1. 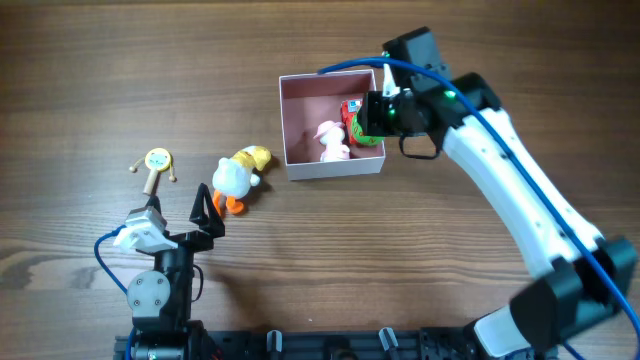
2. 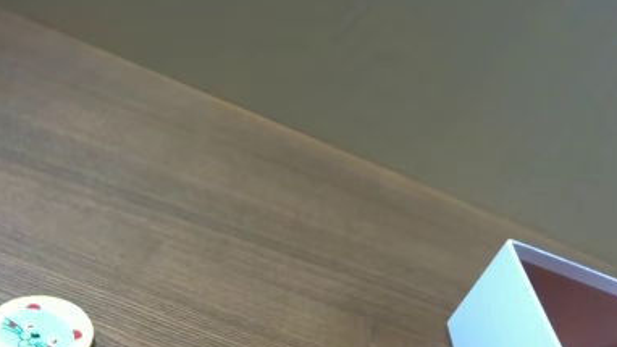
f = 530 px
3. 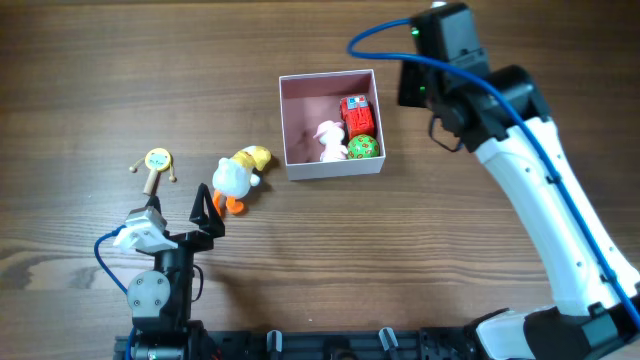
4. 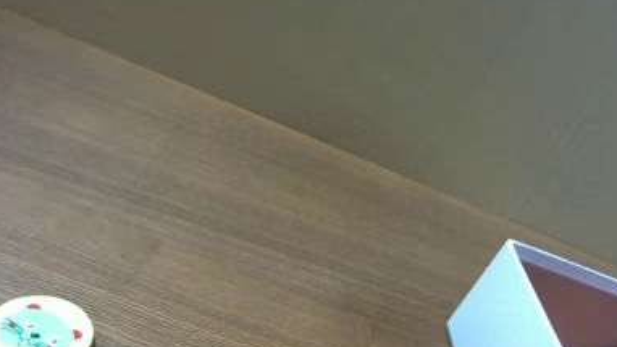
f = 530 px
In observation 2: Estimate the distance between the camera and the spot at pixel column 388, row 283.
16.9 inches.

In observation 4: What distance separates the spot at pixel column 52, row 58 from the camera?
21.6 inches.

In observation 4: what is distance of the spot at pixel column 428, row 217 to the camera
22.4 inches.

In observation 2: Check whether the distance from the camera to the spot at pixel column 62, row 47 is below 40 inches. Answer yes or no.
Yes.

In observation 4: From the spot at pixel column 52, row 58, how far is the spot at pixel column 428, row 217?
16.8 inches.

